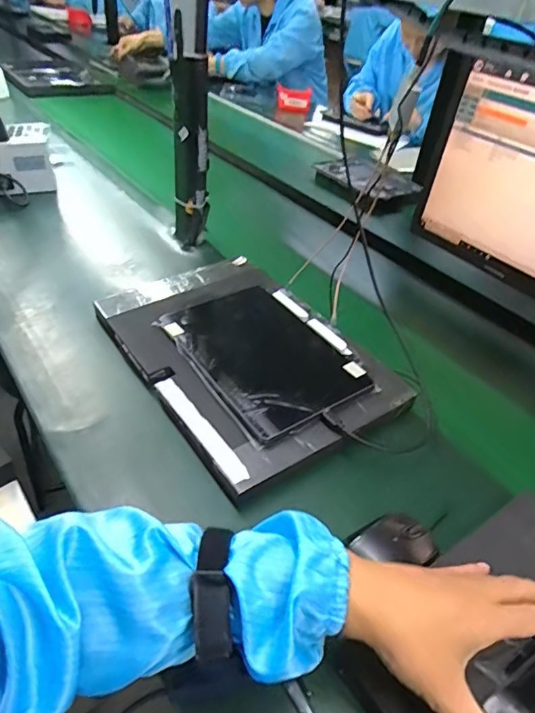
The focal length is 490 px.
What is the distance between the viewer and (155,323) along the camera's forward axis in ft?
2.131

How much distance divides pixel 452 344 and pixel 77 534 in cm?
74.6

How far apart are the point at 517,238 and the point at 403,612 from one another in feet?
2.032

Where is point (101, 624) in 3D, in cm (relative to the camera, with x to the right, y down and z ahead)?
(-10.0, 16.1, 29.6)

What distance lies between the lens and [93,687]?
0.303 m

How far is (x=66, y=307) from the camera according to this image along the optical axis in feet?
2.370

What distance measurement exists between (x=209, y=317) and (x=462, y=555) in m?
0.411

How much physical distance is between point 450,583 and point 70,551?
0.267 metres

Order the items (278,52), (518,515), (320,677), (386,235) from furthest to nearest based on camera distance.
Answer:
1. (278,52)
2. (386,235)
3. (518,515)
4. (320,677)

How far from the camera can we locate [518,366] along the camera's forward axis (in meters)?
0.825

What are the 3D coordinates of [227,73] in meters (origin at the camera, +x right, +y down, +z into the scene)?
(-0.143, -1.009, 1.750)

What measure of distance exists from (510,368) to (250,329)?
0.477m

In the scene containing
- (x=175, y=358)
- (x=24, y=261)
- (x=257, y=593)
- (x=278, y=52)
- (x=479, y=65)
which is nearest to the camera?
(x=257, y=593)

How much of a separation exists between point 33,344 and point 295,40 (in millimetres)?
1717

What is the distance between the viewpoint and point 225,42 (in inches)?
66.93

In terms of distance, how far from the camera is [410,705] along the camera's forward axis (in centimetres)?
37.1

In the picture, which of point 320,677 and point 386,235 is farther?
point 386,235

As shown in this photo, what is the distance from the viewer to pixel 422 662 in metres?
0.320

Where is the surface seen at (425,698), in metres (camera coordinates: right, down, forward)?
(0.102, 0.219, 0.315)

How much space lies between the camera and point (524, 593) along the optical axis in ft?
1.217

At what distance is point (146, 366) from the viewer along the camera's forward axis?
0.607 metres

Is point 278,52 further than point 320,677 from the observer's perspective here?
Yes

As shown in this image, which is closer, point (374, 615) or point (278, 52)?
point (374, 615)
